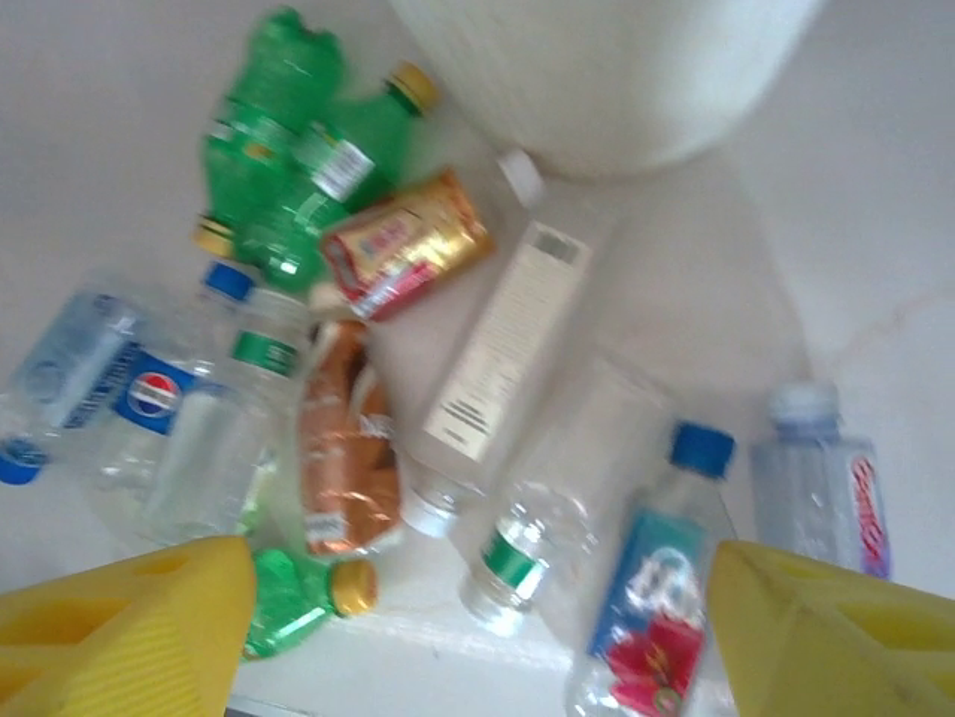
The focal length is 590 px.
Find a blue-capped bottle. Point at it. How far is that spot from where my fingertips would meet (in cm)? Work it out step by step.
Where the fingertips would meet: pixel (483, 568), depth ≈ 9.4 cm
Blue-capped bottle: pixel (75, 369), depth ≈ 37.4 cm
Ahead = object depth − fingertip depth = 37.4 − 9.4 = 28.0 cm
Right of the fingertips ≈ -25.8 cm
Down from the fingertips ≈ -2.6 cm
Distance = √(ahead² + right² + down²) = √(28.0² + (-25.8)² + (-2.6)²) = 38.2 cm
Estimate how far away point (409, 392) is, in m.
0.38
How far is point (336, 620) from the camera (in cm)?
37.1
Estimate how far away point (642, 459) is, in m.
0.29
